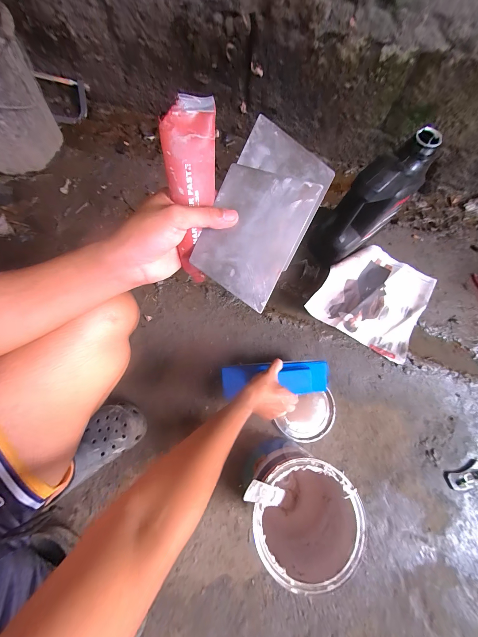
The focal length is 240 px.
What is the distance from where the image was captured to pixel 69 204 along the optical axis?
2.411ft

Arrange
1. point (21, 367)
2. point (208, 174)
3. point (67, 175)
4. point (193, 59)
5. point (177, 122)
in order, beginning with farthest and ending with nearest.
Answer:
point (67, 175), point (193, 59), point (21, 367), point (208, 174), point (177, 122)

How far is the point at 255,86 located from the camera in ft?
2.264

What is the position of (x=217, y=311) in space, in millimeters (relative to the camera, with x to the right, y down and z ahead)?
(-56, -18, 644)

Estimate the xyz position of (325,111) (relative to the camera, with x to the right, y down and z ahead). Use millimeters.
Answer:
(240, -578, 682)

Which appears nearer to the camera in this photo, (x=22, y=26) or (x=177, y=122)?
(x=177, y=122)

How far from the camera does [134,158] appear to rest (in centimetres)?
79.4

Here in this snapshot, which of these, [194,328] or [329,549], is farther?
[194,328]

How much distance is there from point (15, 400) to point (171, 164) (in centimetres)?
31.0

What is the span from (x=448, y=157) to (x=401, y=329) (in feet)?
1.731

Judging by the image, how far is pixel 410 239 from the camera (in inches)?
27.39

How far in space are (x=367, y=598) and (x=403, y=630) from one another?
0.244ft

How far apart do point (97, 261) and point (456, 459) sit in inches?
31.55

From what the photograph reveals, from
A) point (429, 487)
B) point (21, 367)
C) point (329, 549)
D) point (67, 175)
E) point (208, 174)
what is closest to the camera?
point (208, 174)

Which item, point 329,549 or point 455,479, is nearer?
point 329,549

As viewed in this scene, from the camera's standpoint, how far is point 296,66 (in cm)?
61.6

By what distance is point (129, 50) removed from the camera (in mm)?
715

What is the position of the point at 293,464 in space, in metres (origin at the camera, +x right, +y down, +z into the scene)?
(0.083, 0.223, 0.372)

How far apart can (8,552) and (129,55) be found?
1148mm

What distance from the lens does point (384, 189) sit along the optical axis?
433mm

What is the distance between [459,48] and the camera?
504 millimetres

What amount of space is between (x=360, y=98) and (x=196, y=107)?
680mm

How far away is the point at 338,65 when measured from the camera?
590 mm
